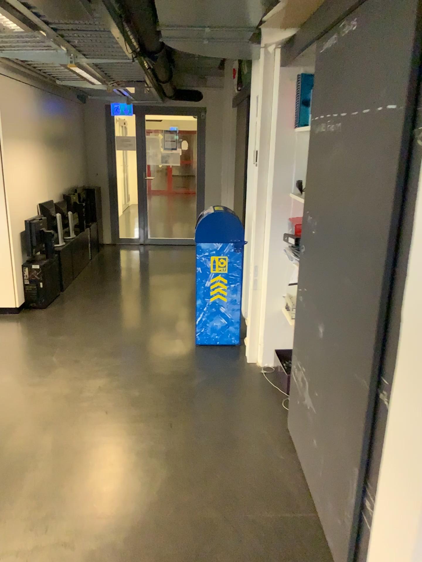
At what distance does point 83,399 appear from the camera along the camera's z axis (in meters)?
2.89

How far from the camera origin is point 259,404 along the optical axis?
9.52ft

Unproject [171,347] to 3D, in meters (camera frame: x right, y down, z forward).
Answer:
(-0.31, 0.57, 3.69)

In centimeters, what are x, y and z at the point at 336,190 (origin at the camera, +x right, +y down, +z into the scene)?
(48, -32, 179)

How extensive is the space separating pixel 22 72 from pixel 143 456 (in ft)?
11.4

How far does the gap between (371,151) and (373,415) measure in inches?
32.3

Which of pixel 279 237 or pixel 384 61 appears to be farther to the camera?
pixel 279 237

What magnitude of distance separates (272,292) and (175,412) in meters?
1.07

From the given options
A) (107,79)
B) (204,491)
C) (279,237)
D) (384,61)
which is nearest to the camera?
(384,61)

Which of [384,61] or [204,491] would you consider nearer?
[384,61]

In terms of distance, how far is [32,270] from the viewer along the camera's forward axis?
4.32 meters

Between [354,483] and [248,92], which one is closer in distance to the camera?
[354,483]

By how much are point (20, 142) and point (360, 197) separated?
142 inches

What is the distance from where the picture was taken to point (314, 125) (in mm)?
2104

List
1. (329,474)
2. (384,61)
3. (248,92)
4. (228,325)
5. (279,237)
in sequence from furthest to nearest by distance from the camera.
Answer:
1. (248,92)
2. (228,325)
3. (279,237)
4. (329,474)
5. (384,61)

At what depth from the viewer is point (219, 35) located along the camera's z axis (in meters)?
2.72

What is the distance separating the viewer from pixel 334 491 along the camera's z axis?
178 centimetres

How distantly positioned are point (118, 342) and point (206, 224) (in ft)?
3.90

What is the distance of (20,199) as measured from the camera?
169 inches

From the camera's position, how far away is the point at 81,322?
4.11 m

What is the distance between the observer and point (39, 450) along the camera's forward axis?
2.41 metres

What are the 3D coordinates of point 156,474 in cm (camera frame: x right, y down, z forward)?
(-26, 97, 226)

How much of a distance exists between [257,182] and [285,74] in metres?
0.83
